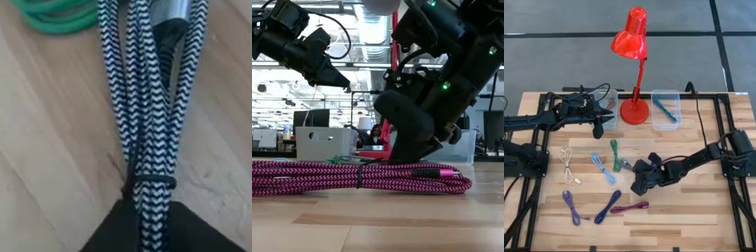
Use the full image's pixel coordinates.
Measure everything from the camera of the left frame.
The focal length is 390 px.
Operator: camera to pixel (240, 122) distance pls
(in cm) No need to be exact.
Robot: ~12 cm.
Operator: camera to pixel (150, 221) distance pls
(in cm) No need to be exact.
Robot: ~9 cm.
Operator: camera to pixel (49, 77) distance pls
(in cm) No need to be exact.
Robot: ~13 cm.
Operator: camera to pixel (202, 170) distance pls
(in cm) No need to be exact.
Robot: ~12 cm.
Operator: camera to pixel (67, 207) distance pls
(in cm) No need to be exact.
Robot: ~11 cm.
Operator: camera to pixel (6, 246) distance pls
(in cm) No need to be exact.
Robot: ~11 cm.
